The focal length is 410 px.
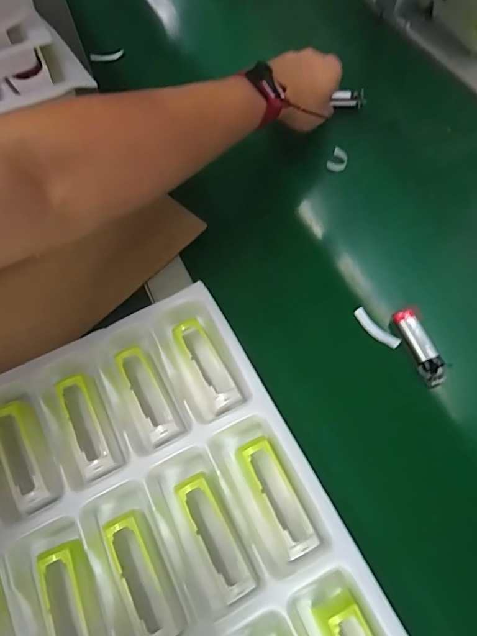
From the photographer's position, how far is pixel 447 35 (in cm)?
54.0

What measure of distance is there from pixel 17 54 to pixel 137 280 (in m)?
0.189

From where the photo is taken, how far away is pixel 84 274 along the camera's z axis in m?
0.374

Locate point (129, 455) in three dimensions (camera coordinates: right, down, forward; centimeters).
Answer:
(-8.1, 10.2, 30.4)

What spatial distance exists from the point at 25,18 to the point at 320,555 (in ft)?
1.306

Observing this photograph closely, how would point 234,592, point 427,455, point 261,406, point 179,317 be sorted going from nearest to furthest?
point 234,592 → point 261,406 → point 179,317 → point 427,455

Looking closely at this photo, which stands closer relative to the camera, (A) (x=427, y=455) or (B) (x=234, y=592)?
(B) (x=234, y=592)

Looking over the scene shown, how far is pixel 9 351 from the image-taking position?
1.194 feet

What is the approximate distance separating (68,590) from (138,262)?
0.849 feet

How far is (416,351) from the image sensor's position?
13.58 inches

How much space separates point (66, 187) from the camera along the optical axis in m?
0.254

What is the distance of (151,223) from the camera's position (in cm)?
38.2

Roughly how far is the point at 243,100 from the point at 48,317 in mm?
250

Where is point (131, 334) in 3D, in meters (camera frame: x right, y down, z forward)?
(-0.091, 0.014, 0.351)

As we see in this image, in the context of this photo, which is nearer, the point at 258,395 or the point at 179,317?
the point at 258,395

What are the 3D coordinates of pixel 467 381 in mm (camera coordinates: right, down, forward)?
(289, 80, 519)

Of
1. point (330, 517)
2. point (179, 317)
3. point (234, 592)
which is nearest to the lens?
point (234, 592)

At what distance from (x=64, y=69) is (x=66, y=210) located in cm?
11.4

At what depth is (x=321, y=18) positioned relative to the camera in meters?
0.748

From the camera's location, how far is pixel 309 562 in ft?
0.894

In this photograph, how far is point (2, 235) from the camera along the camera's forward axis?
22.8cm

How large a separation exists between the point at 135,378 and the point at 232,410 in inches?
3.62

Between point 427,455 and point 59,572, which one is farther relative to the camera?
point 427,455
